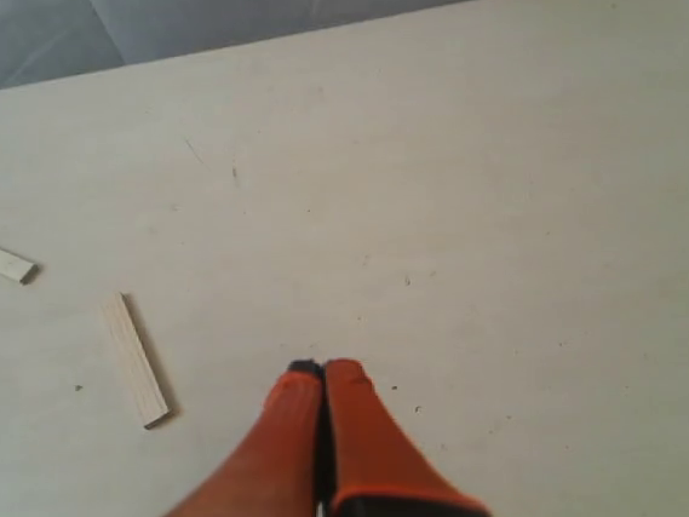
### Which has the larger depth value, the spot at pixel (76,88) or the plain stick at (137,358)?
The spot at pixel (76,88)

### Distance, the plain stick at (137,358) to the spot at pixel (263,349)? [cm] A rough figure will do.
9 centimeters

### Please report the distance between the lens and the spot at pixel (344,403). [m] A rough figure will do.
0.10 meters

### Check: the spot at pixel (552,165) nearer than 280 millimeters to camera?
No

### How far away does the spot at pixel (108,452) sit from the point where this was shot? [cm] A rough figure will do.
38 centimeters

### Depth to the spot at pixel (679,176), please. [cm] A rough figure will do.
44 centimeters

